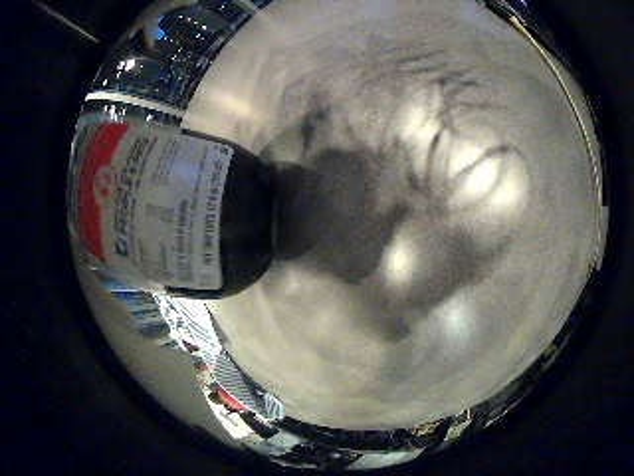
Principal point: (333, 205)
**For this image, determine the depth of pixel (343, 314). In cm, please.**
Somewhere near 6.7 centimeters.

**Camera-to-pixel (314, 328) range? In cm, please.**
Roughly 7.4 centimeters.

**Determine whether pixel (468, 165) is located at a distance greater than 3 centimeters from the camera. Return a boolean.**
True

